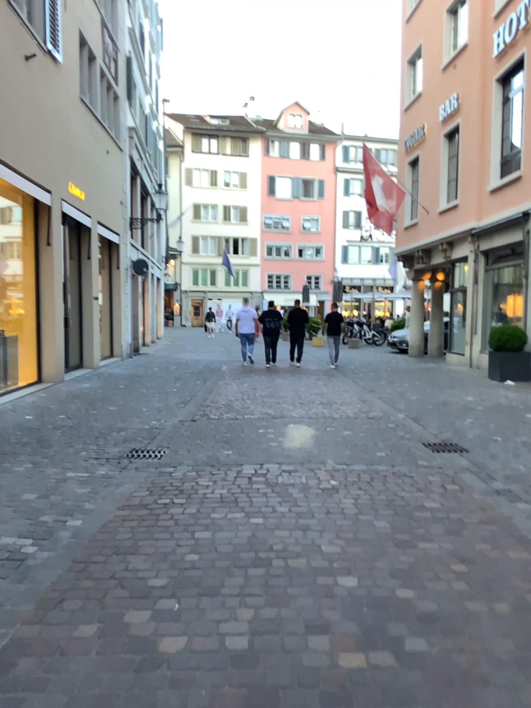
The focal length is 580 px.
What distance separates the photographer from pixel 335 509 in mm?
3697

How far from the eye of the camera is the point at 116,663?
2094 millimetres

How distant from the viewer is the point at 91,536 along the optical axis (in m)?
3.32

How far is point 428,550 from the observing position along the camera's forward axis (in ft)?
10.0

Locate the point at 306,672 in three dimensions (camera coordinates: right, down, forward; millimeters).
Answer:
(147, 1121, 2010)

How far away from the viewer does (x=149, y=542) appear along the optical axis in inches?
127

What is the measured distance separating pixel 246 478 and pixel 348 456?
1.05 metres

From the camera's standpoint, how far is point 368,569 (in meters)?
2.82

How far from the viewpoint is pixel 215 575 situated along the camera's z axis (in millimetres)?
2781

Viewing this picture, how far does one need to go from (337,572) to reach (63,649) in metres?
1.25

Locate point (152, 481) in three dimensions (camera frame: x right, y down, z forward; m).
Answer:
(-0.83, 1.00, 4.32)

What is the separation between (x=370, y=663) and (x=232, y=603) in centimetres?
68

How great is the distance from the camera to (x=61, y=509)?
378 centimetres

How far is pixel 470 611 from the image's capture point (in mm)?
2436

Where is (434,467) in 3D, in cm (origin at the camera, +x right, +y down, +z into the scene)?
(135, 96, 463)
